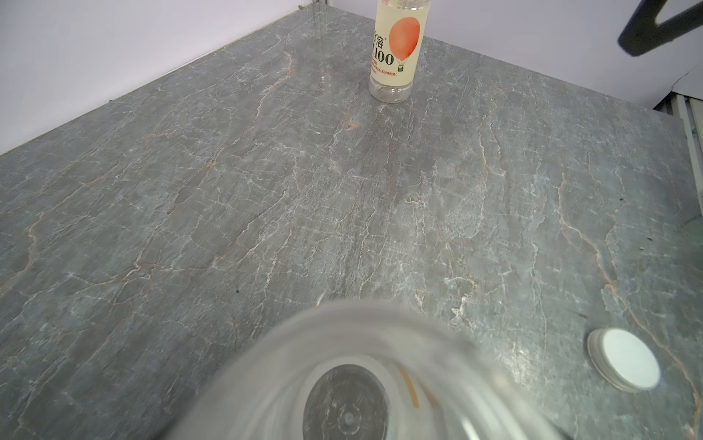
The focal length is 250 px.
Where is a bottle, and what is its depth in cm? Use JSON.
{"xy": [401, 15], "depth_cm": 28.4}
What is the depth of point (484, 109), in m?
0.365
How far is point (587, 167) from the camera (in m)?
0.307
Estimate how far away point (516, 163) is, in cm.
30.5
